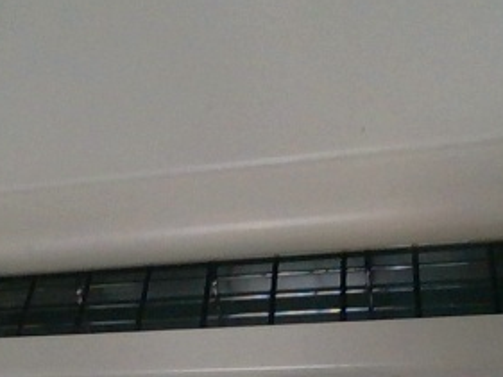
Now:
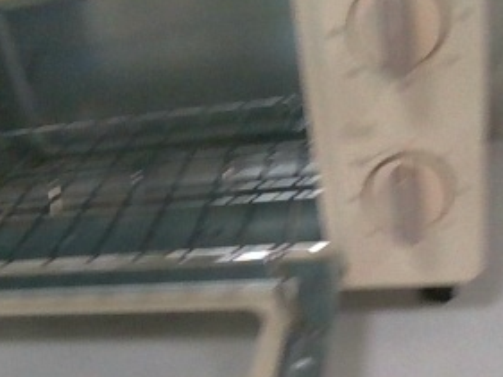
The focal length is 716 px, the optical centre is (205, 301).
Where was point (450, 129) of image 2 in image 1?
out of view
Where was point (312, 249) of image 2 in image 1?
out of view
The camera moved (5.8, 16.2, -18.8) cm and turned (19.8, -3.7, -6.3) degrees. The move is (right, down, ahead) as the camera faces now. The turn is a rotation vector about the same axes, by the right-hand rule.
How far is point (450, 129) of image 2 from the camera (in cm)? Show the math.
Same point in image 1: out of view, so can't triangulate
Estimated depth ≈ 29.5 cm
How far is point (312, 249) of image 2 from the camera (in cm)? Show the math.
Same point in image 1: out of view, so can't triangulate
Estimated depth ≈ 34.9 cm
